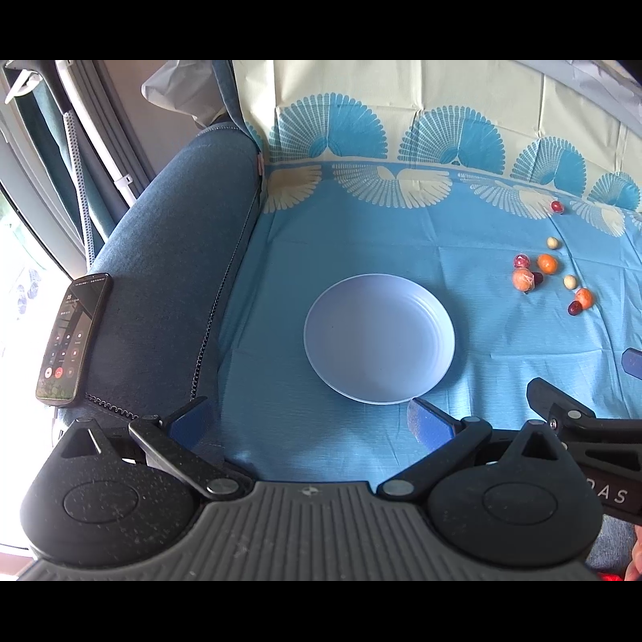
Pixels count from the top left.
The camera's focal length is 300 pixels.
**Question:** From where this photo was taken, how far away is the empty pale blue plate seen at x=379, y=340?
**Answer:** Around 38.0 cm

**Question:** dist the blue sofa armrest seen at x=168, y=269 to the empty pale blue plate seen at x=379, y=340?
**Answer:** Around 28.1 cm

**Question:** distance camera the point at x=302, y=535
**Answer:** Around 4.6 cm

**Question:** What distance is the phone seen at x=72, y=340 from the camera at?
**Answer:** Around 23.6 cm

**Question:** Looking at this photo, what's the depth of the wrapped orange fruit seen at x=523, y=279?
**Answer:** Around 37.8 cm

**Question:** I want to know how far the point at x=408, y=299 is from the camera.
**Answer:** Around 40.3 cm

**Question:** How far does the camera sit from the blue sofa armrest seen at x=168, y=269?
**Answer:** Around 33.0 cm

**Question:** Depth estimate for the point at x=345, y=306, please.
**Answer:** Around 40.9 cm

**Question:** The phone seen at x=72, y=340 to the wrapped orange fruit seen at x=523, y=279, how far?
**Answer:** Around 60.0 cm

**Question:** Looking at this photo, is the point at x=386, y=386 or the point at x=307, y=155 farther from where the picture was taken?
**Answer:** The point at x=307, y=155

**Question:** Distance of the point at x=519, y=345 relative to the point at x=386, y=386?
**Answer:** Around 20.9 cm

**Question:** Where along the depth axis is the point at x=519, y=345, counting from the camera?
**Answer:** Around 34.9 cm

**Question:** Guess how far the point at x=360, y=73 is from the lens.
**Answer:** Around 43.2 cm

